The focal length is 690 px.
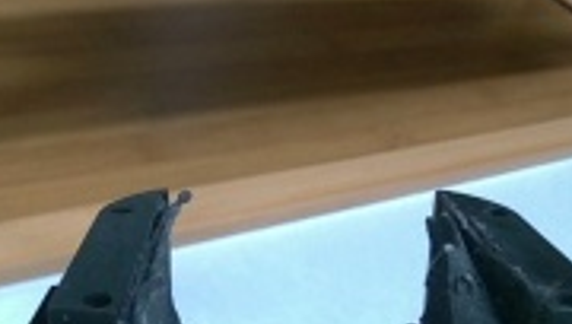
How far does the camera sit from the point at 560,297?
0.078 meters

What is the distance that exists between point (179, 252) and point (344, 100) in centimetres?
13.3

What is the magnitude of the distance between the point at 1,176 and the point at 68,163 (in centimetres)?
2.5

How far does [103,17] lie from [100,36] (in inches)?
0.74

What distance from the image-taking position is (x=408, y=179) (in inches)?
11.98

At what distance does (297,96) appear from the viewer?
0.338 meters

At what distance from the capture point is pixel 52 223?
9.11 inches

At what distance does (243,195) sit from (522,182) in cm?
14.7

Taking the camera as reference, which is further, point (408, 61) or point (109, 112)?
point (408, 61)

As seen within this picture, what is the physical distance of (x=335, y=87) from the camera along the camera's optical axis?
1.158 ft

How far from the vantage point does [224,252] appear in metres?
0.254

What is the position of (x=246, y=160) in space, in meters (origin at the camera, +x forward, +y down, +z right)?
(0.290, 0.000, -0.017)

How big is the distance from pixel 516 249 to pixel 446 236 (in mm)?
16

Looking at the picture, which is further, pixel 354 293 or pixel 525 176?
pixel 525 176

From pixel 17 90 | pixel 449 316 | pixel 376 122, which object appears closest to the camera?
pixel 449 316

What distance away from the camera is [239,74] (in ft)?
1.118

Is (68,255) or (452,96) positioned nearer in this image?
(68,255)

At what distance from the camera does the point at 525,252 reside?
3.48 inches

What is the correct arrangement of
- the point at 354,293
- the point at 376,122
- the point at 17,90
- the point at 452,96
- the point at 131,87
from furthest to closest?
the point at 452,96 > the point at 376,122 > the point at 131,87 > the point at 17,90 > the point at 354,293

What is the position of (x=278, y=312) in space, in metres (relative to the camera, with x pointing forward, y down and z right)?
(0.238, 0.053, -0.003)

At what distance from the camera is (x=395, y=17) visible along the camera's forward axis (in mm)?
432

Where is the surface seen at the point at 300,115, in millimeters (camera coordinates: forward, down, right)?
(326, -21, 6)

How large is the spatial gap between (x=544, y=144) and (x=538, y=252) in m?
0.280
